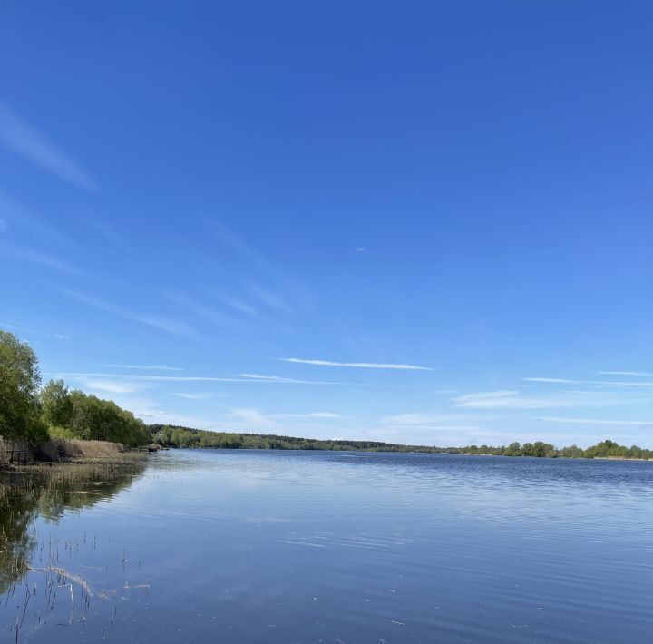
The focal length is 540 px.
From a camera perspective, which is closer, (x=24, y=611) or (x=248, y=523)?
(x=24, y=611)

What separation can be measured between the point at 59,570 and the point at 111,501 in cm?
2336

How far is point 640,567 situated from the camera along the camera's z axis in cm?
2519

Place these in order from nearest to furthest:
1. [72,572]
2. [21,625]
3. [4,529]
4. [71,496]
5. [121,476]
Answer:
1. [21,625]
2. [72,572]
3. [4,529]
4. [71,496]
5. [121,476]

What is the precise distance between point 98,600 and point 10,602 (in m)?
2.56

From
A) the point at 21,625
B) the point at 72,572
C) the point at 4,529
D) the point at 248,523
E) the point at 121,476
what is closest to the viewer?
the point at 21,625

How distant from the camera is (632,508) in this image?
50.4 m

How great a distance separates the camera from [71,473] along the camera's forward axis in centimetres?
6550

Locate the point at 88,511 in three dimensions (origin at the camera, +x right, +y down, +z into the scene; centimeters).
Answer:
(-1589, 1262, 3612)

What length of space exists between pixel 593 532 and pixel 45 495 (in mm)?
40028

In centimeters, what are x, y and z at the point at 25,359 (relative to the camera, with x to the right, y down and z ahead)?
(-3848, 482, 6925)

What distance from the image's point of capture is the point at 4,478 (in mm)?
52281

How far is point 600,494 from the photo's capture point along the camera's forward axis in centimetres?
6500

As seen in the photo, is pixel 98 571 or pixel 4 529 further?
pixel 4 529

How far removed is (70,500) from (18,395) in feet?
87.2

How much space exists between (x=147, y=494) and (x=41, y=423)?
33.2 meters

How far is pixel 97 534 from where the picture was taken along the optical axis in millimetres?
28172

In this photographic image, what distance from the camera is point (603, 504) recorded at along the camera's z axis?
52938 mm

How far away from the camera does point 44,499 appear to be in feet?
133

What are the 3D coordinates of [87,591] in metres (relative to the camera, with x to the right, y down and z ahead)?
(-7.95, 8.98, 18.00)

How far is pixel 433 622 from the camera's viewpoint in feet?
54.0

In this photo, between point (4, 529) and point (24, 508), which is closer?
point (4, 529)

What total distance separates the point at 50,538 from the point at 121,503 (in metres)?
14.7
